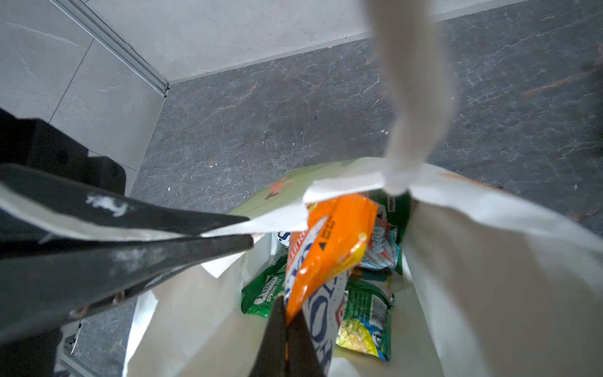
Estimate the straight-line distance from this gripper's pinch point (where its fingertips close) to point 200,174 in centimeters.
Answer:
45.8

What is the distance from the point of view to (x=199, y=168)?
1.653ft

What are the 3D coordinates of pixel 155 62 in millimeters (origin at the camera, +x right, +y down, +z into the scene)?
(-409, -365, 652)

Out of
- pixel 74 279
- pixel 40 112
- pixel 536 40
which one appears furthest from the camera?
pixel 40 112

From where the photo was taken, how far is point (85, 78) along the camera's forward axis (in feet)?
1.805

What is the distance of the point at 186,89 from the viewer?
2.072 feet

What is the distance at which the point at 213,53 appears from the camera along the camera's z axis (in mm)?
576

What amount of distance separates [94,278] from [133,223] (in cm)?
1.7

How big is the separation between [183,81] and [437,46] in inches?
26.64

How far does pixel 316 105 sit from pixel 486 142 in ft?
0.915

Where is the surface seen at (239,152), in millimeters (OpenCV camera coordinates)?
(-110, -76, 470)

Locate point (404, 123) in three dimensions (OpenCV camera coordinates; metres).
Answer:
(0.192, -0.101, 0.346)

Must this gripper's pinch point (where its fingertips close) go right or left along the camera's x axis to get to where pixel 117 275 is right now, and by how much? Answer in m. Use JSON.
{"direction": "left", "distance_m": 0.052}

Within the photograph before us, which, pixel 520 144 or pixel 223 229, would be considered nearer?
pixel 223 229

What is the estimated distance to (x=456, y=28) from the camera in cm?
36.7

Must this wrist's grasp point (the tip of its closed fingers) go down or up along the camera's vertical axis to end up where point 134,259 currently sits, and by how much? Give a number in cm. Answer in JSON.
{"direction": "up", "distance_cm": 2.9}

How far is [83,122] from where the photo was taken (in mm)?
548

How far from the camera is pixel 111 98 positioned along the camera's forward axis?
60.3cm

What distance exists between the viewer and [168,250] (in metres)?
0.073

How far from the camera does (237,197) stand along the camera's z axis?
433mm

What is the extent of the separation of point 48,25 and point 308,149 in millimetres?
664

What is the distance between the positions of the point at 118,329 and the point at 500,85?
2.637 feet

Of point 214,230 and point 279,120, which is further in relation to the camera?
point 279,120

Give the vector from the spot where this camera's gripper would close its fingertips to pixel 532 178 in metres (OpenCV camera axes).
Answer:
(0.308, -0.062, 0.171)

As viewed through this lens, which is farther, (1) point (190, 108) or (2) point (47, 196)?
(1) point (190, 108)

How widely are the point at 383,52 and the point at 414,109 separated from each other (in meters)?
0.128

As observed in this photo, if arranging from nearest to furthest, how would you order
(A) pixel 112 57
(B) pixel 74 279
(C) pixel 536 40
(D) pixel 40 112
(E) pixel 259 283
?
(B) pixel 74 279 → (E) pixel 259 283 → (C) pixel 536 40 → (D) pixel 40 112 → (A) pixel 112 57
